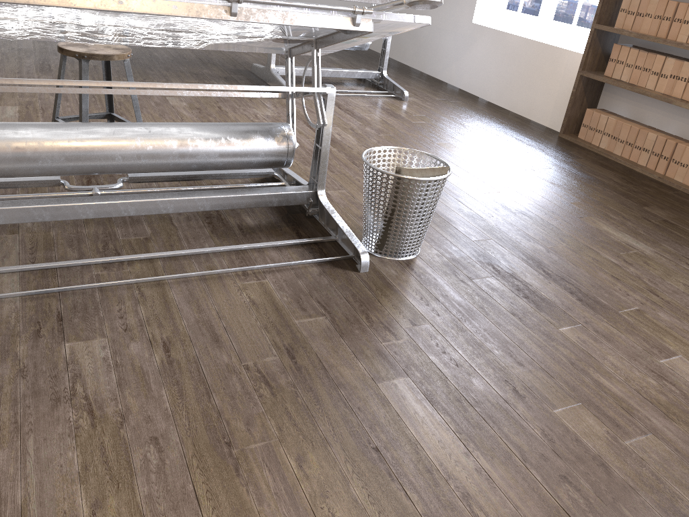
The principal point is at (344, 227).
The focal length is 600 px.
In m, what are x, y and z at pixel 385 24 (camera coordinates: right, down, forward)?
(0.14, -0.69, 2.02)

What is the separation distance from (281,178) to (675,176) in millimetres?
2626

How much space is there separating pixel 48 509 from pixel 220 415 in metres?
0.42

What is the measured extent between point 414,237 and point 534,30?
135 inches

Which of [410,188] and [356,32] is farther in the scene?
[410,188]

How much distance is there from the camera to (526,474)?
1448 millimetres

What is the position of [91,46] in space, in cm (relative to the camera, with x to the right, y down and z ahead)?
(-115, -82, 271)

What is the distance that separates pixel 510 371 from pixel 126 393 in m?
1.10

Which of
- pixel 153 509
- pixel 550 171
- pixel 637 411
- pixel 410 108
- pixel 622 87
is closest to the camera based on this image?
pixel 153 509

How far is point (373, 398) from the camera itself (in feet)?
5.29

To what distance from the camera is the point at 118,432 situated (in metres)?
1.39

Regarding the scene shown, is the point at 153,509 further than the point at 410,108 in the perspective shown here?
No

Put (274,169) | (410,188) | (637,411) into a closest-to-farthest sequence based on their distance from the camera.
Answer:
(637,411) < (410,188) < (274,169)

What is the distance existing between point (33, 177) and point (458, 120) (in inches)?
122

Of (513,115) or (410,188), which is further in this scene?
(513,115)

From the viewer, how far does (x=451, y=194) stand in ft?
10.2

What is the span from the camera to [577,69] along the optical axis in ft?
14.6

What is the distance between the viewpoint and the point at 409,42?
21.0 feet

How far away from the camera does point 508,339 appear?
6.44 feet

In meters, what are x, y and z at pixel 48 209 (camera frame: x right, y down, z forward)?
(-1.03, -0.06, 2.08)

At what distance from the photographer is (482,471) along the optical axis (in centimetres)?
144

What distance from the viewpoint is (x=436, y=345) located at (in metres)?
1.88

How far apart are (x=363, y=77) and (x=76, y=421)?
164 inches
